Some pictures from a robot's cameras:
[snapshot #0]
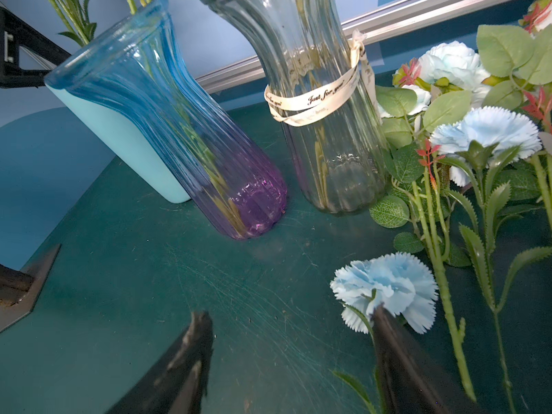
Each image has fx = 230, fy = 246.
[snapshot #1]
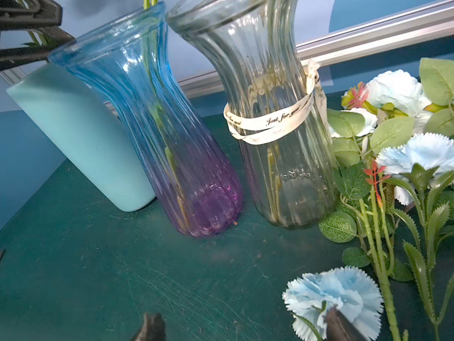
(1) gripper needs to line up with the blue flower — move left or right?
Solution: right
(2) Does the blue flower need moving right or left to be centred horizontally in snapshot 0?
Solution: left
